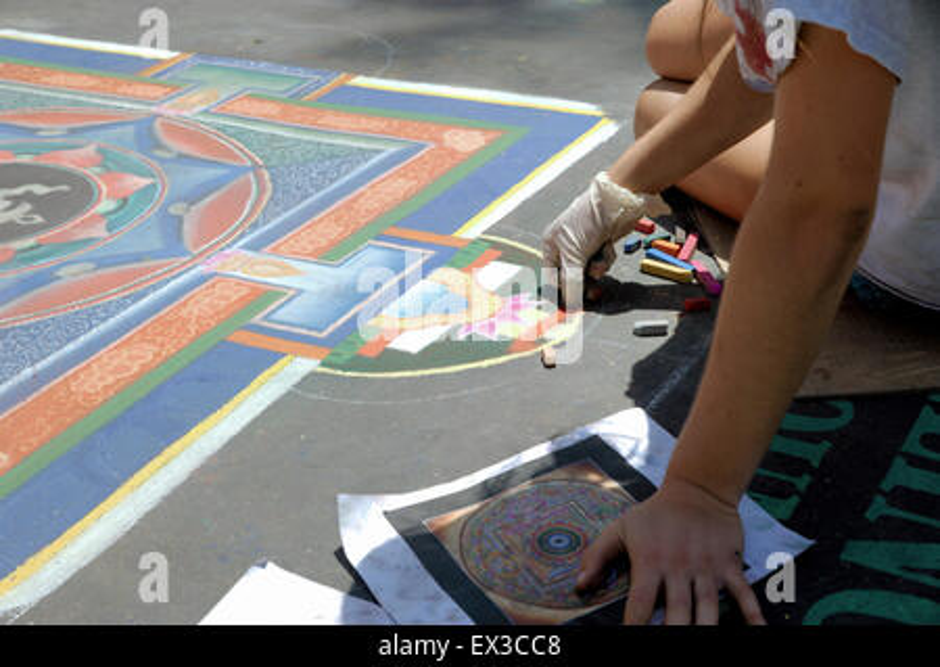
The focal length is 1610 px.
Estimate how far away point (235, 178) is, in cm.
185.5
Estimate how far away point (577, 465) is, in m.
1.331
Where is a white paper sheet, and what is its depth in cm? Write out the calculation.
Position in the image: (435, 601)
Edges: (347, 550), (811, 542)
Size in the image = sqrt((811 - 347)^2 + (550 - 542)^2) = 464 px
Real size ≈ 36.2 cm
Depth = focal length * real size / size in the image = 1610 * 36.2 / 464 = 125.6 cm
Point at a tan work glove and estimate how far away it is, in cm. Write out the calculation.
Position in the image: (590, 235)
Edges: (554, 285), (621, 187)
Size in the image = sqrt((621 - 554)^2 + (285 - 187)^2) = 119 px
Real size ≈ 11.5 cm
Depth = focal length * real size / size in the image = 1610 * 11.5 / 119 = 155.6 cm
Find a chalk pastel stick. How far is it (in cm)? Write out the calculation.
Position in the image: (665, 270)
Edges: (640, 264), (690, 277)
Size in the image = sqrt((690 - 640)^2 + (277 - 264)^2) = 52 px
Real size ≈ 5.1 cm
Depth = focal length * real size / size in the image = 1610 * 5.1 / 52 = 157.9 cm
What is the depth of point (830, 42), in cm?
108.9
